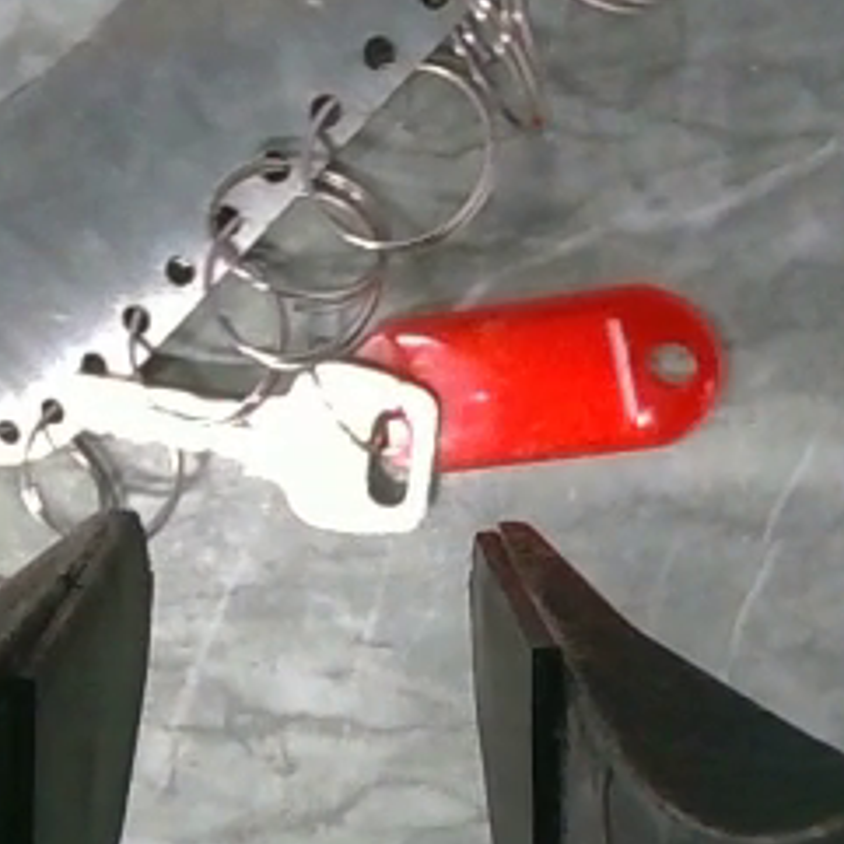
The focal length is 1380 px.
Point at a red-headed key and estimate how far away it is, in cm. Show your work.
Location: (583, 372)
Opposite edges: (439, 395), (719, 354)
Apparent size = √((719 - 439)² + (395 - 354)²) = 283 px
True size ≈ 3.6 cm
Distance = focal length × true size / apparent size = 1380 × 3.6 / 283 = 17.6 cm
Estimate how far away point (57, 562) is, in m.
0.129
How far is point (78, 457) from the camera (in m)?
0.202
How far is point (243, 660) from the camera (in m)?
0.208
